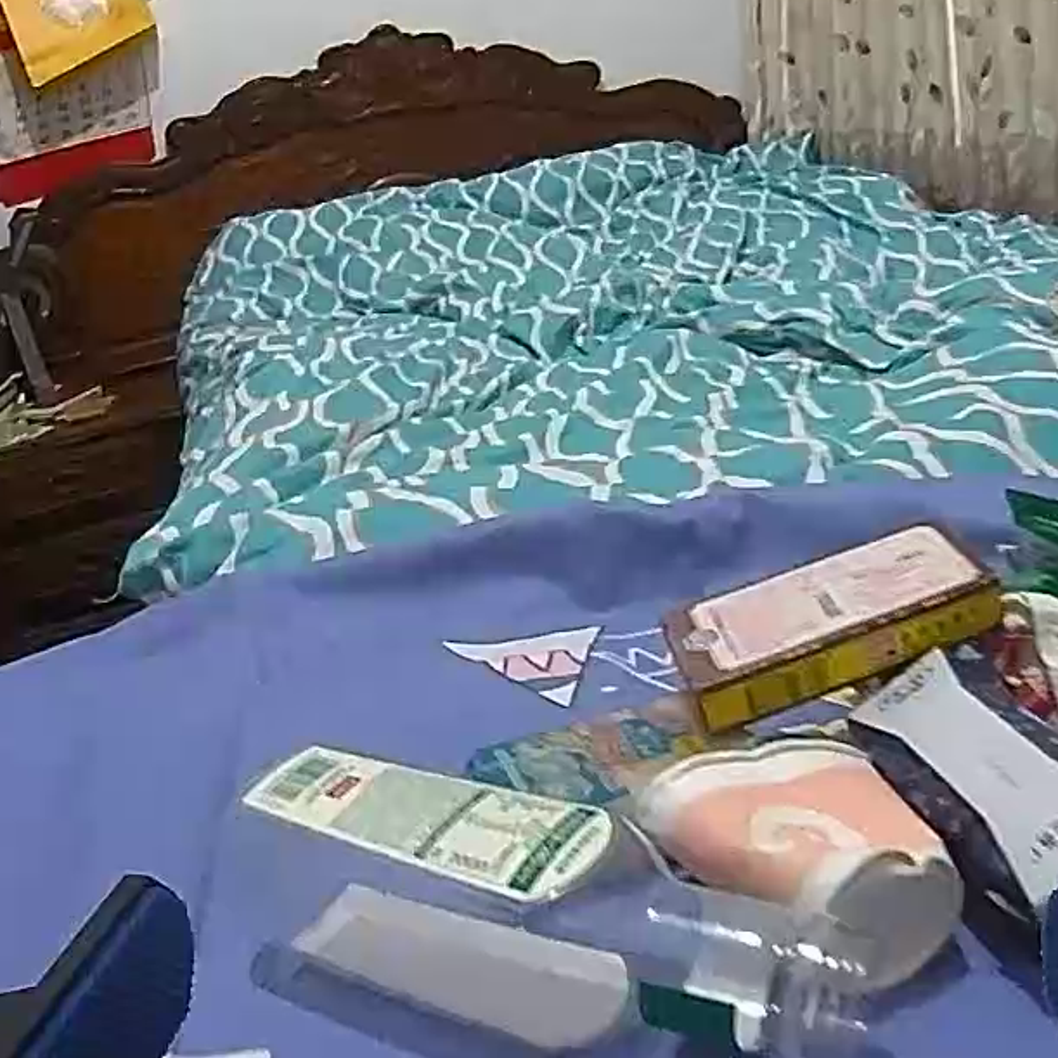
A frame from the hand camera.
If the camera turned away from the flat yellow box at (838, 622) by mistake, from which edge of the view would the flat yellow box at (838, 622) leave, right or left?
Answer:
right
Which side edge of the image is the pink paper cup not close to, left or right?
Answer:
left
